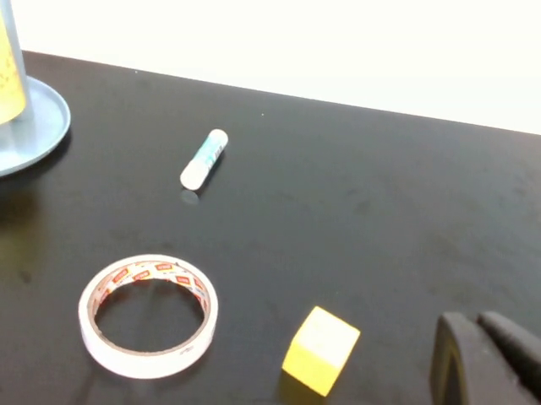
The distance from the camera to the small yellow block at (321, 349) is 33.6 cm.
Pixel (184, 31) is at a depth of 61.2 cm.
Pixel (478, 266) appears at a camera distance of 48.2 cm.
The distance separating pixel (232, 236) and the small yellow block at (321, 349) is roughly 15.3 cm.
